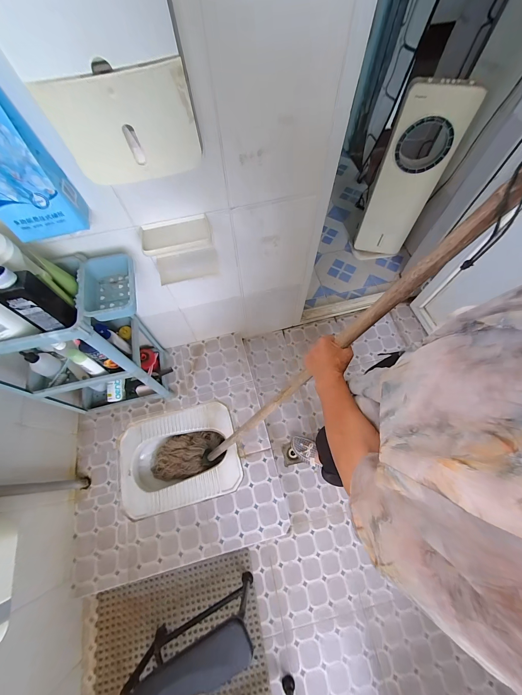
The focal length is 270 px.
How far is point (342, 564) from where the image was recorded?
103.8cm

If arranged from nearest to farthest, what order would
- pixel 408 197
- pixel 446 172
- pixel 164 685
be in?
pixel 164 685 → pixel 446 172 → pixel 408 197

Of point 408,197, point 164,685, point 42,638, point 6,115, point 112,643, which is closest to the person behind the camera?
point 6,115

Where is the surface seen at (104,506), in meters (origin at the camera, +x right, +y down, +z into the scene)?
(-0.619, 0.630, 1.052)

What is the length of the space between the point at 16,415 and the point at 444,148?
6.746 ft

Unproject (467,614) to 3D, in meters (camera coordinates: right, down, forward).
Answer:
(0.112, 0.145, 0.144)

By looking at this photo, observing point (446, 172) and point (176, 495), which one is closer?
point (176, 495)

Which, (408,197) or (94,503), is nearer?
(94,503)

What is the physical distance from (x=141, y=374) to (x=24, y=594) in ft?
2.47

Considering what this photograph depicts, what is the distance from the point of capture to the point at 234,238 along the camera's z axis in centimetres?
80.9

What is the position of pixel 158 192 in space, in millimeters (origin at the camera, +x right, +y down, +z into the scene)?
(-247, -374, 638)

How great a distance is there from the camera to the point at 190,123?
0.41 metres

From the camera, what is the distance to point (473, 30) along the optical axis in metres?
1.05

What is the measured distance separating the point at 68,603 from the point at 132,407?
0.69 m

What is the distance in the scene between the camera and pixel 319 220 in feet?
2.68

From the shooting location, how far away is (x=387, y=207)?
1429 millimetres

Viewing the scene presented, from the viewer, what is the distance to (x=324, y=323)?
1441 millimetres

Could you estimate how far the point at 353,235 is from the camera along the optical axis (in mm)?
1721

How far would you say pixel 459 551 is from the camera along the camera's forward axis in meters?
0.14

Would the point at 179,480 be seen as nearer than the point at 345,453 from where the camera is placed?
No

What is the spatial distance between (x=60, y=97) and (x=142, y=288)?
1.923 ft

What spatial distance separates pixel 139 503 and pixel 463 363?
3.955 feet

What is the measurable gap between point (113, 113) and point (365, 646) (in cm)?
161.0
